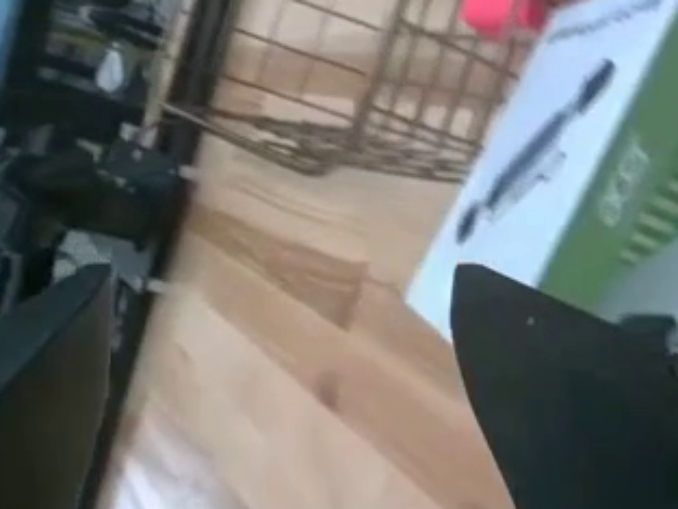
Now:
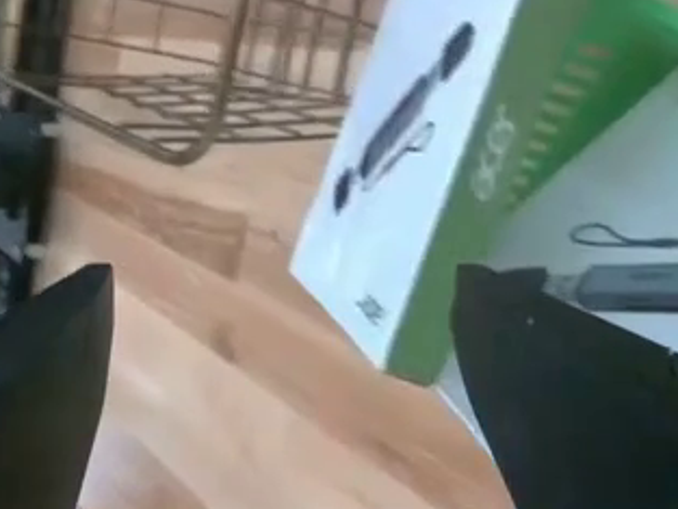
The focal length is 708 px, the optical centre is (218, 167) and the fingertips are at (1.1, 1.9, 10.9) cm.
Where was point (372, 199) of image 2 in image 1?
[496, 230]
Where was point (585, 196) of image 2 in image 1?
out of view
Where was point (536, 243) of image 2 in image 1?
[665, 291]
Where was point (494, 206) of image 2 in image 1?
[621, 236]
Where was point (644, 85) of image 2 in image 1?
out of view
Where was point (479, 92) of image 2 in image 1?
[614, 119]
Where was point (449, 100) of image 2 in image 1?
[584, 132]
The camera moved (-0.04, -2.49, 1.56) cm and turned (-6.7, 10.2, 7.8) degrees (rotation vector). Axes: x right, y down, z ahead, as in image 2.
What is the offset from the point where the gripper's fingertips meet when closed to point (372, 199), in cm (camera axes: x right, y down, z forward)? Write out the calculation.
Same point in image 1: (496, 230)
Lens distortion: small
Without the rotation = (496, 230) rotated by (6.7, -10.2, -7.8) degrees = (359, 118)
Shift in y = 118 - 199 = -81 px
Pixels from centre = 118 - 167 = -49 px
Depth = (focal length * move down - pixels from centre * move ahead) / shift = (708 * (-2.49) - (-49) * 1.56) / (-81) = (-1762.92 - (-76.44)) / (-81) = -1686.48 / (-81) = 20.8 cm
Right of the camera = (x - centre x) * depth / focal length = (372 - 218) * 20.8 / 708 = 4.5 cm
Down from the camera = (y - centre y) * depth / focal length = (199 - 167) * 20.8 / 708 = 0.9 cm
Offset = (right, down, depth) - fingertips = (4.5, 0.9, 20.8) - (1.1, 1.9, 10.9) = (3.4, -1.0, 9.9) cm
Between the fingers? no
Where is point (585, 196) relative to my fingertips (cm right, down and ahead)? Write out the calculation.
Same point in image 1: out of view, so can't triangulate
Depth: about 19.5 cm
Right of the camera = (x - centre x) * depth / focal length = (585 - 218) * 19.5 / 708 = 10.1 cm
Down from the camera = (y - centre y) * depth / focal length = (196 - 167) * 19.5 / 708 = 0.8 cm
Offset = (right, down, depth) - fingertips = (10.1, 0.8, 19.5) - (1.1, 1.9, 10.9) = (9.0, -1.1, 8.6) cm
Between the fingers? no
